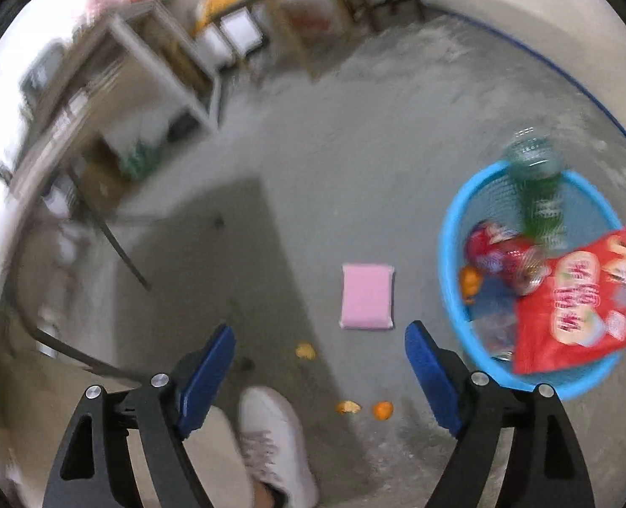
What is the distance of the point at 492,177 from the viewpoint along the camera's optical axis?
0.667 feet

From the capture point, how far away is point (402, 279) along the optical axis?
0.419m

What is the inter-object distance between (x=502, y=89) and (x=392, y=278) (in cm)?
63.6

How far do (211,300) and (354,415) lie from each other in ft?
1.328

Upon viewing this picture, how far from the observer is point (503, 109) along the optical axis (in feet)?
1.460

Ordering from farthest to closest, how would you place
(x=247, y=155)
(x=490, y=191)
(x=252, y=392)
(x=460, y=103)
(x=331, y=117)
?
(x=247, y=155) > (x=331, y=117) > (x=460, y=103) > (x=252, y=392) > (x=490, y=191)

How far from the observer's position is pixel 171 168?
3.179 feet

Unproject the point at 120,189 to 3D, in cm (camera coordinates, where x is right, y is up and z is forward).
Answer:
(-106.2, 36.2, 112.0)

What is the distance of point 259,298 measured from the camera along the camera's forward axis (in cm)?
52.6

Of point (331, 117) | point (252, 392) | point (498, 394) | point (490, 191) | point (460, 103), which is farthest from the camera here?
point (331, 117)

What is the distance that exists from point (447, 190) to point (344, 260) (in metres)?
0.242

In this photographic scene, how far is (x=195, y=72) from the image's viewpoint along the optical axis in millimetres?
1142

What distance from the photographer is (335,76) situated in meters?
0.742

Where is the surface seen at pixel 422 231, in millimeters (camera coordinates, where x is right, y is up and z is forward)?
(195, 41, 434)

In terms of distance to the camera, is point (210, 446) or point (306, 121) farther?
point (306, 121)

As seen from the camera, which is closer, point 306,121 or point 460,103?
point 460,103

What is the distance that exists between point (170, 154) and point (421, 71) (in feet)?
3.611

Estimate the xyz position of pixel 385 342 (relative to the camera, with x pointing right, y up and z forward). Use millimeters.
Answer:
(117, -143, 392)

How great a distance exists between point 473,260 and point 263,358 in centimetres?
40.4

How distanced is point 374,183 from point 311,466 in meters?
0.563

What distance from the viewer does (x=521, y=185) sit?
17.7 cm

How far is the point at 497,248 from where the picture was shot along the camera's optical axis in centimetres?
20.7

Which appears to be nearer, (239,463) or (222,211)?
(239,463)
